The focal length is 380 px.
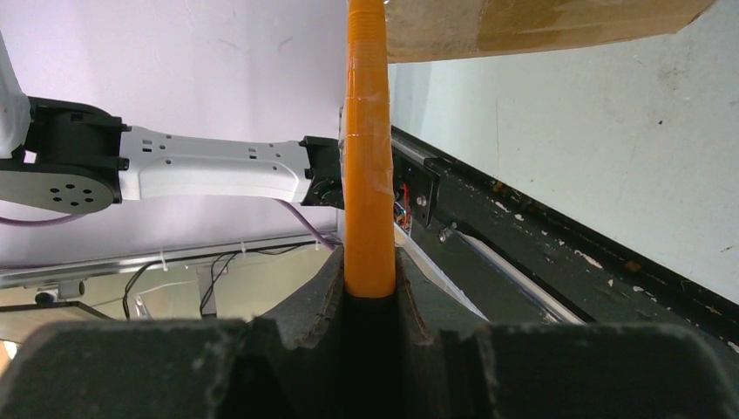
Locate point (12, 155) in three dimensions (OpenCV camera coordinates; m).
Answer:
(-0.299, -0.045, 0.308)

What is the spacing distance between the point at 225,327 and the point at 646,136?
269mm

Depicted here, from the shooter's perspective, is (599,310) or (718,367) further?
(599,310)

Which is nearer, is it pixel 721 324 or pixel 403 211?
pixel 721 324

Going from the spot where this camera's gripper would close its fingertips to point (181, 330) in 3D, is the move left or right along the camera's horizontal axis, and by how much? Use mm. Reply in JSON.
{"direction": "left", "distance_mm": 17}

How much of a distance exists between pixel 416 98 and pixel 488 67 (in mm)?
146

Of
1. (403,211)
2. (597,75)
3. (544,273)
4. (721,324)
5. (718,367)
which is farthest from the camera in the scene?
(403,211)

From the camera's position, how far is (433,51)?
183 mm

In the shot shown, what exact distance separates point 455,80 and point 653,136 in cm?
22.1

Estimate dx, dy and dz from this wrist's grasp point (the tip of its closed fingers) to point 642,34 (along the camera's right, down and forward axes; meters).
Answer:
(0.147, -0.113, 0.051)

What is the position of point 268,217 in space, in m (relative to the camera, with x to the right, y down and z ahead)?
(-0.228, 0.017, 0.820)

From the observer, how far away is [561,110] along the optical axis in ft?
0.93

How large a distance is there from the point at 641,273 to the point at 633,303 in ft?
0.07

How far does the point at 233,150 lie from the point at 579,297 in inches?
14.40

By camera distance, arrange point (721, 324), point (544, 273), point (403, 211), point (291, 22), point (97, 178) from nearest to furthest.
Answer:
point (721, 324), point (544, 273), point (97, 178), point (403, 211), point (291, 22)

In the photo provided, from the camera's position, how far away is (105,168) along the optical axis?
0.34 meters

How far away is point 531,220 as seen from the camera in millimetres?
322

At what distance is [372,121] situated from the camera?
0.12 metres

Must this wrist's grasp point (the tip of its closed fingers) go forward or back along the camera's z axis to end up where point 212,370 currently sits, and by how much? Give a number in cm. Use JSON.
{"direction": "back", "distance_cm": 11.4}

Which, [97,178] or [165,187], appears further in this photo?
[165,187]

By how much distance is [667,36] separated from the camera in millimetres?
211

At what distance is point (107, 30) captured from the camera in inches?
23.33

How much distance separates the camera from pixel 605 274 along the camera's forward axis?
260 mm

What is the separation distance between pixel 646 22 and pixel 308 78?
63.3cm

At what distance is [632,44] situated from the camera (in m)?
0.23

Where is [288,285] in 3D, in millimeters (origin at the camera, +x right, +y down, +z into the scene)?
(-201, 181, 895)

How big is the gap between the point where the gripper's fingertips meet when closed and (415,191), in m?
0.35
